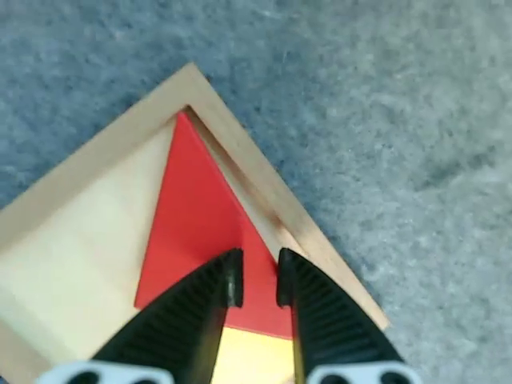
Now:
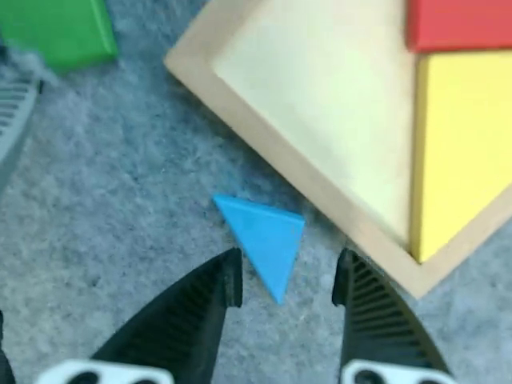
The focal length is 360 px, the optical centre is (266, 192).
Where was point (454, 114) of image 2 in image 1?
hidden
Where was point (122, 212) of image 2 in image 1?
out of view
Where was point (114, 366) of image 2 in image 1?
on the gripper
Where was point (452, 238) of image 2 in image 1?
out of view
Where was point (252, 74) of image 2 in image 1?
[18, 280]
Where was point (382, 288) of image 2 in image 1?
on the gripper
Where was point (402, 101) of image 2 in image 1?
hidden
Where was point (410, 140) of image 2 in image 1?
hidden
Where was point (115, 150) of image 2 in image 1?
out of view
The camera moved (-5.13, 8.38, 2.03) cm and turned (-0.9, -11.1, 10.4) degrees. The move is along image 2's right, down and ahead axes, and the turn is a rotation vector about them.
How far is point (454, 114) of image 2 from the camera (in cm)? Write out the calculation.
Same point in image 1: hidden, so can't triangulate
Depth by eye ≈ 11.6 cm
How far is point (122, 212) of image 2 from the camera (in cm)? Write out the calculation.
Same point in image 1: out of view, so can't triangulate
Depth by eye ≈ 14.0 cm
